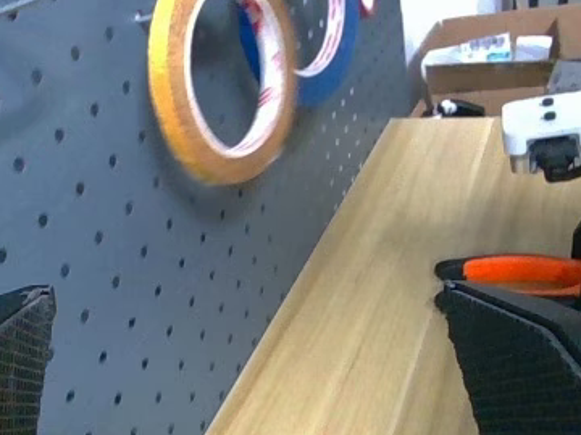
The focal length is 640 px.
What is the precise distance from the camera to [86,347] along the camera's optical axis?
0.26m

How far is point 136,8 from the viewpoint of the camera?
28.3 cm

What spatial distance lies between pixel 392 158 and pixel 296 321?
0.705 feet

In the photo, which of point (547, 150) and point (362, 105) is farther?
point (362, 105)

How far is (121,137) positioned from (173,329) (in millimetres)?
103

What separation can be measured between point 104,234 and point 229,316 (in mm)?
124

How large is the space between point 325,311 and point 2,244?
0.25 meters

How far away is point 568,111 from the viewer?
0.35m

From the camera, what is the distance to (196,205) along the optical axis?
0.33m

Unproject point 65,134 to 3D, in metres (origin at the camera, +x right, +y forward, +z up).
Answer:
(-0.089, 0.245, 0.033)

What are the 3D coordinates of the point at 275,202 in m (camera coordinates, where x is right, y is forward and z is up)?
(-0.011, 0.420, 0.010)

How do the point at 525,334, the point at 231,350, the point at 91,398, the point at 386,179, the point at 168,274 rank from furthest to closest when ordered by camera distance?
1. the point at 386,179
2. the point at 231,350
3. the point at 168,274
4. the point at 91,398
5. the point at 525,334

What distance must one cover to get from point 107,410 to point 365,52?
15.98 inches

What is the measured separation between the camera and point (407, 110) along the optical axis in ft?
2.30

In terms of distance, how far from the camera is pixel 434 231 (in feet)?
1.56

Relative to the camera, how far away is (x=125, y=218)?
279 mm

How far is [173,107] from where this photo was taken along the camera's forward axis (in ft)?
0.91

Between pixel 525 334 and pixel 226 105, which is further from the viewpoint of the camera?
pixel 226 105

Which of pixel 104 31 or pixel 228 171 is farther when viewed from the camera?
pixel 228 171

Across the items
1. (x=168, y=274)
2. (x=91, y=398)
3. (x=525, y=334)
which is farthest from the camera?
(x=168, y=274)

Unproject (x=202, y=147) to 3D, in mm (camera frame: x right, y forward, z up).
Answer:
(-42, 298, 33)

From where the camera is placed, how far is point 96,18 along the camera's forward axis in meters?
0.26

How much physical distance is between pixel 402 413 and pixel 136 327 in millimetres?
151
